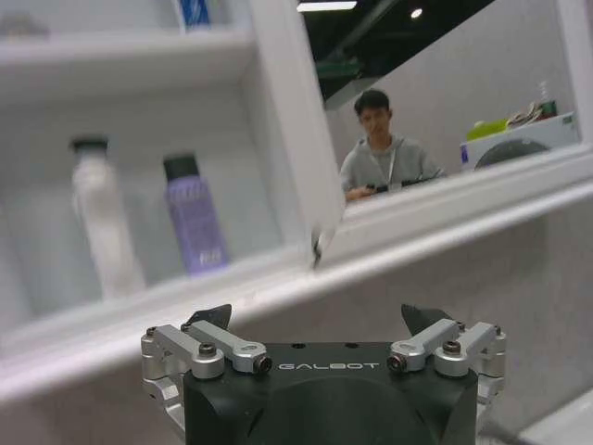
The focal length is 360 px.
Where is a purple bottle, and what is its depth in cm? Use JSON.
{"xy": [188, 197], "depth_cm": 36.4}
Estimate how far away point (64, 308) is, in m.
0.357
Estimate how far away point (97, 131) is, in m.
0.381
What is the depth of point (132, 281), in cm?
33.8
